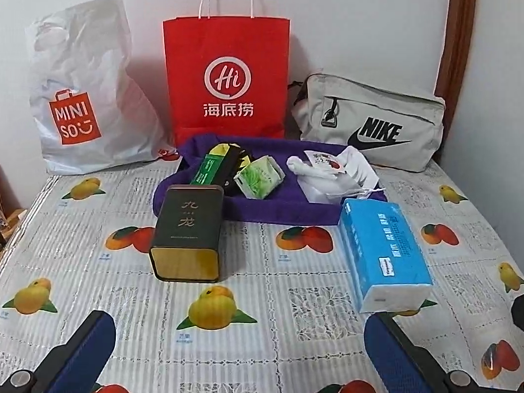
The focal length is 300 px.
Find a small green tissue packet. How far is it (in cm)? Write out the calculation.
Location: (260, 179)
Edges: (249, 164), (269, 192)
Size in pixels = √((269 - 249)² + (192 - 164)²) = 34 px
True size ≈ 5.5 cm
Distance = focal length · true size / size in pixels = 300 · 5.5 / 34 = 48.5 cm
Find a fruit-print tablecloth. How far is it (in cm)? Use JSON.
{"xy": [147, 295], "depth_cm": 35.3}
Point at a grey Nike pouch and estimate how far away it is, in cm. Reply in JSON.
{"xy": [373, 122], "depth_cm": 55.1}
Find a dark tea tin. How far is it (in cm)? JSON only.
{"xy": [189, 240], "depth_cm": 33.5}
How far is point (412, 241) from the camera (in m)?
0.35
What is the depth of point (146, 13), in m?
0.50
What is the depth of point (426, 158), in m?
0.58
